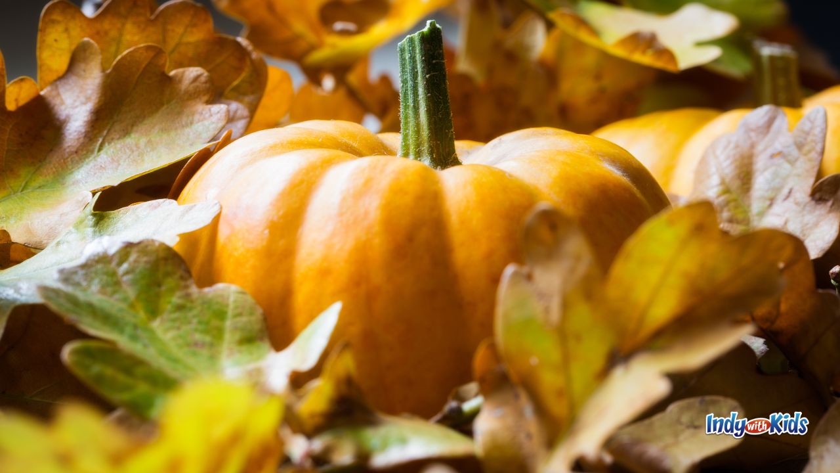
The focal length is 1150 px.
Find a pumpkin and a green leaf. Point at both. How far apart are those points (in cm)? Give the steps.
Pumpkin: pixel (401, 228), depth: about 22.3 cm
Green leaf: pixel (167, 328), depth: about 20.1 cm
Gap across the image: about 4.4 cm
Depth gap = 22.3 - 20.1 = 2.2 cm
Total distance = sqrt(gap across the image^2 + depth gap^2) = sqrt(4.4^2 + 2.2^2) = 4.9 cm
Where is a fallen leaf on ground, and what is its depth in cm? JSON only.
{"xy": [626, 316], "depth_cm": 18.3}
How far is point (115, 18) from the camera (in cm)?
27.9
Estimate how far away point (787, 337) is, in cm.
22.9
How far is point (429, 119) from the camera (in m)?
0.260
